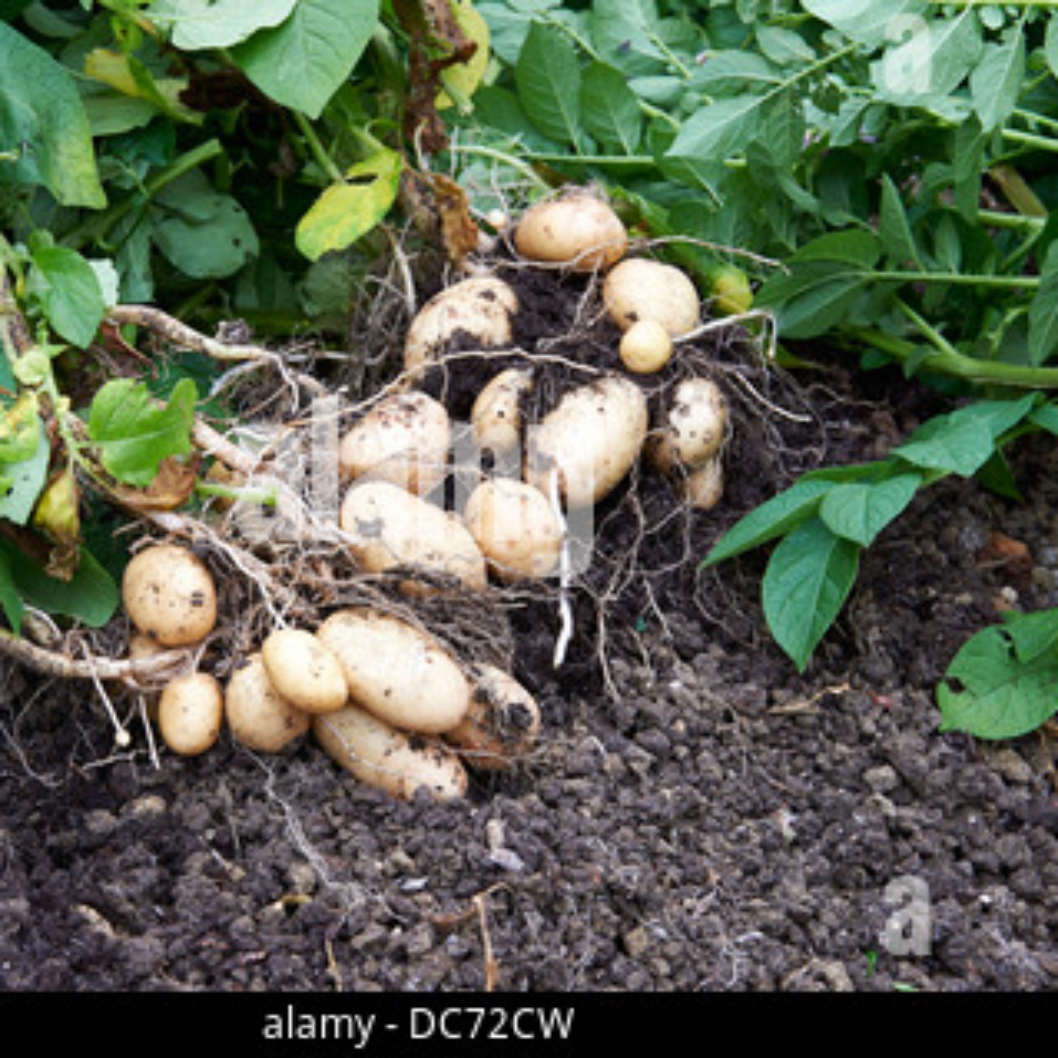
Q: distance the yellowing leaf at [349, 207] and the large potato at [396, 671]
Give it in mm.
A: About 285 mm, straight-line.
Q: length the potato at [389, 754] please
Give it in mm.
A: 81 mm or so.
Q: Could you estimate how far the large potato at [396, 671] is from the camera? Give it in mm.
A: Close to 1176 mm.
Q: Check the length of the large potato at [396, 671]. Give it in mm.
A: I'd say 84 mm.
